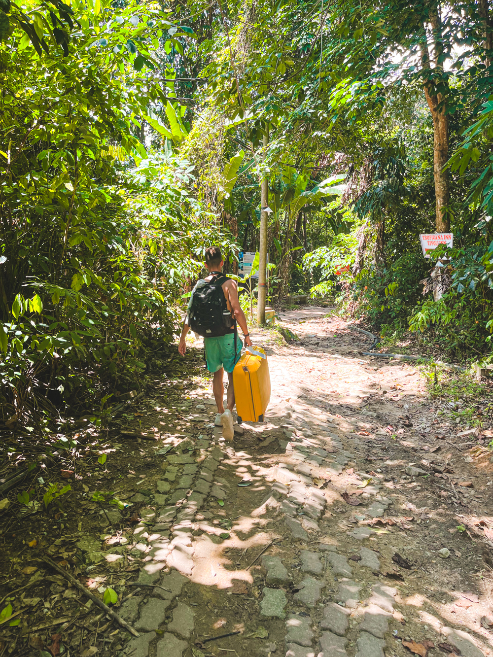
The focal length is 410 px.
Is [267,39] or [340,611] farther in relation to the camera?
[267,39]

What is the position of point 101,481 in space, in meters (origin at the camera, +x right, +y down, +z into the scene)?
(-1.24, 1.31, 3.53)

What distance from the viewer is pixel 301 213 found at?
20516mm

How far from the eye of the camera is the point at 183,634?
7.40ft

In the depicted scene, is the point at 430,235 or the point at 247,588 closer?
the point at 247,588

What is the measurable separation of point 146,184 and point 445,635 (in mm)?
4523

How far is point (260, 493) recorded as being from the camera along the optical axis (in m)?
3.69

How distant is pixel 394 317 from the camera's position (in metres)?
10.8

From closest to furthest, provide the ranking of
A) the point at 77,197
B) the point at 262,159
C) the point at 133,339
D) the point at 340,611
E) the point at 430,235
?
the point at 340,611
the point at 77,197
the point at 133,339
the point at 430,235
the point at 262,159

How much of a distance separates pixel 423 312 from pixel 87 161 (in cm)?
558

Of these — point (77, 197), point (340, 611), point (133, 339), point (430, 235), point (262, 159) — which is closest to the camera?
point (340, 611)

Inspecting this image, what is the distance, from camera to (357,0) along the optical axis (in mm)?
6211

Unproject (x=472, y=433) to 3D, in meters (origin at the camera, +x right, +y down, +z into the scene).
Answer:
(2.67, 1.25, 4.88)

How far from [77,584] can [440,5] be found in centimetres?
843

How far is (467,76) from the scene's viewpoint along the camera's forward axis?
25.9ft

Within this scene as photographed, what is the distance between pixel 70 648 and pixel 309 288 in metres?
25.3

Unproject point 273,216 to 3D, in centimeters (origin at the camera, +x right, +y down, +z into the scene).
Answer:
(113, -462, 1705)

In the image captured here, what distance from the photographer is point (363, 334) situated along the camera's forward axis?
12.0 m

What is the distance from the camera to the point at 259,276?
1129 cm

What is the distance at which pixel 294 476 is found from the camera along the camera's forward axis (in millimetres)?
3918

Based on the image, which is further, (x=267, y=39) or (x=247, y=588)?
(x=267, y=39)

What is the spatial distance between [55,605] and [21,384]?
170cm

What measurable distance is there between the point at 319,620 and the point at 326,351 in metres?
8.29
